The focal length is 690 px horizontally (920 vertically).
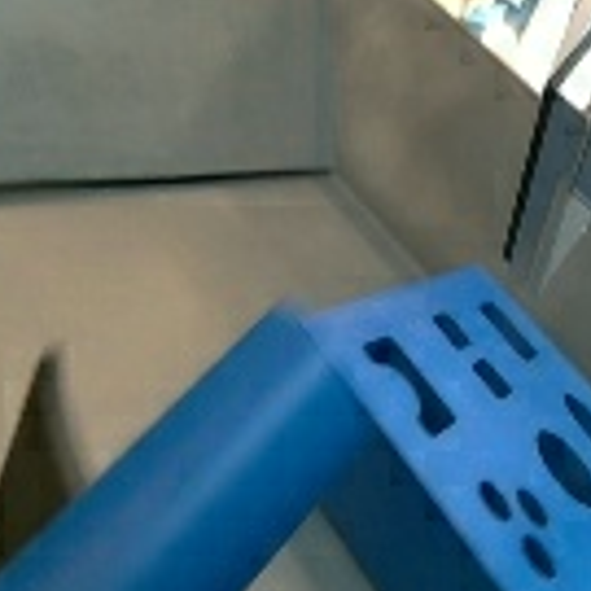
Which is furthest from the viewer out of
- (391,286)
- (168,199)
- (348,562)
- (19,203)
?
(391,286)

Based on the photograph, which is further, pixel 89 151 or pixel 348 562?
pixel 89 151

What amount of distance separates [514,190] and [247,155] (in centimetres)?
21.9

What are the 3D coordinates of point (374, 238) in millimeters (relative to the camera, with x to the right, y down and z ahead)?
(68, -37, 581)

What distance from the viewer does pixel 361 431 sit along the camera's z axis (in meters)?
0.187

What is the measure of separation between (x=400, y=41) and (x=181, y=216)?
261mm

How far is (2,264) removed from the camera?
1.103 feet

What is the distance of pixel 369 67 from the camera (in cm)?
60.9

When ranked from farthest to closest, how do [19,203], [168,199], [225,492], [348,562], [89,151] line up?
[168,199] → [89,151] → [19,203] → [348,562] → [225,492]

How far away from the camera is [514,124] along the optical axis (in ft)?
1.798

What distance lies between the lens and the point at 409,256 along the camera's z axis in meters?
0.593

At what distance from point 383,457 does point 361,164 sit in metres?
0.326

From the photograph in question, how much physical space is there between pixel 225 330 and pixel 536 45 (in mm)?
2369

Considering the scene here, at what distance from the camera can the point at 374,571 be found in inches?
12.91

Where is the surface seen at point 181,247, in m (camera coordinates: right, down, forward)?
(-0.069, -0.023, 0.423)

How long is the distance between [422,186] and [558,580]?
12.71 inches

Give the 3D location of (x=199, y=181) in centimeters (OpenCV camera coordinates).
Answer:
(-6.7, -6.1, 48.5)

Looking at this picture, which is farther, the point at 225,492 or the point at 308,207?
the point at 308,207

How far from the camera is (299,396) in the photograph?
0.176 metres

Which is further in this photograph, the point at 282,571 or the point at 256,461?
the point at 282,571

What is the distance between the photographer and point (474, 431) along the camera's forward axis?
14.04 inches

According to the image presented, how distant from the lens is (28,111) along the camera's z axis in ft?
1.233

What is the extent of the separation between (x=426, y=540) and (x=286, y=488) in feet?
0.511
